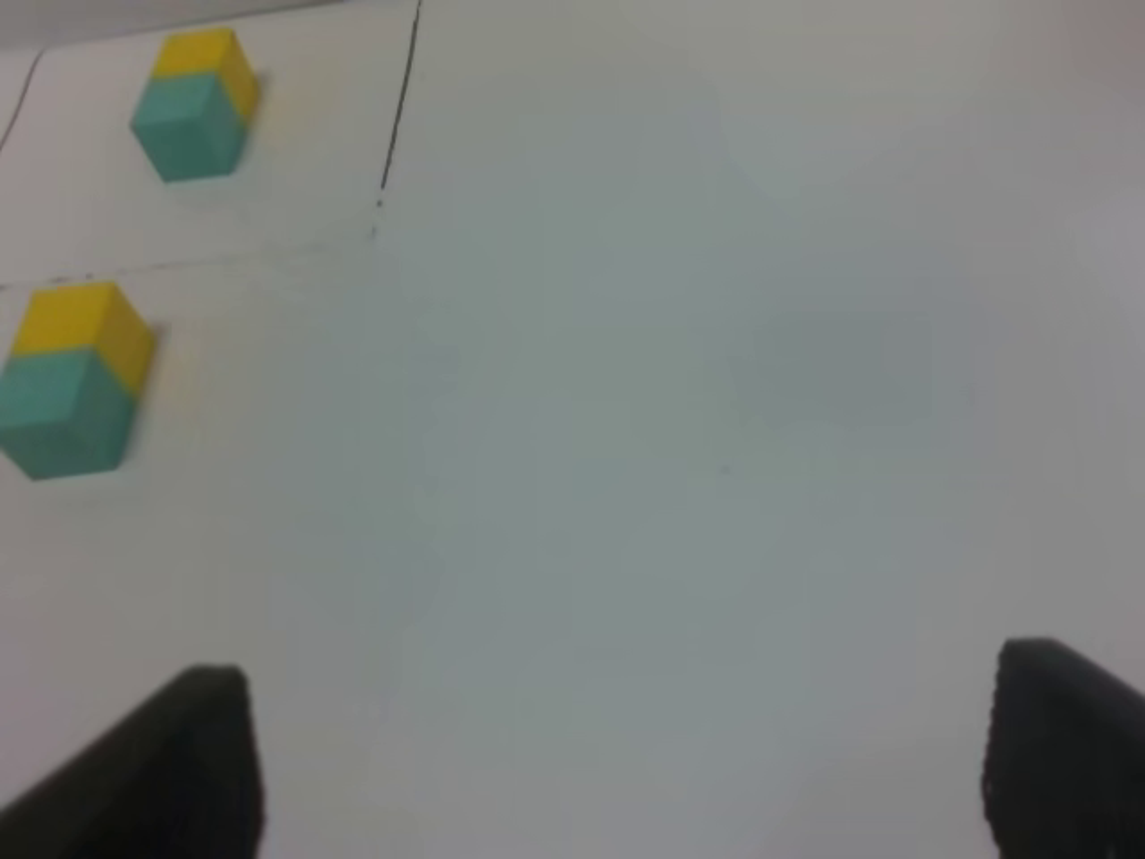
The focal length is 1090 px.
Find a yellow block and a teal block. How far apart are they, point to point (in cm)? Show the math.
Yellow block: pixel (84, 314), depth ≈ 49.3 cm
Teal block: pixel (65, 410), depth ≈ 46.0 cm
Offset in the image plane ≈ 4.4 cm
Depth offset = 49.3 − 46.0 = 3.3 cm
Straight-line distance = √(offset in the image plane² + depth offset²) = √(4.4² + 3.3²) = 5.5 cm
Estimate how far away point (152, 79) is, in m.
0.612
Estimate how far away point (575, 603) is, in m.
0.403
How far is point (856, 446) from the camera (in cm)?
42.8
